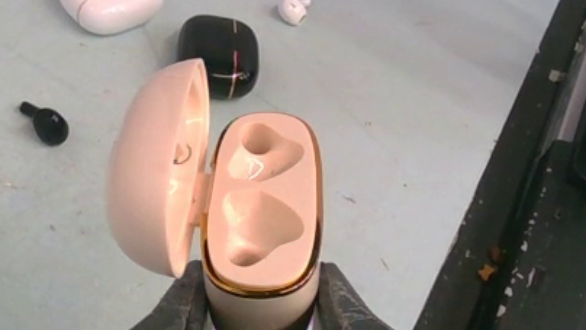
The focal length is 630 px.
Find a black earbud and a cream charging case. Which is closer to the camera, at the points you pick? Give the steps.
Black earbud: at (50, 125), depth ≈ 29.1 cm
Cream charging case: at (250, 198), depth ≈ 12.1 cm
Comparison: 12.1 < 29.1
Closer to the camera: cream charging case
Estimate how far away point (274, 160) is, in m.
0.133
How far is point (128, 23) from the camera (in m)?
0.346
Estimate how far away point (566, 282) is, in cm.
32.3
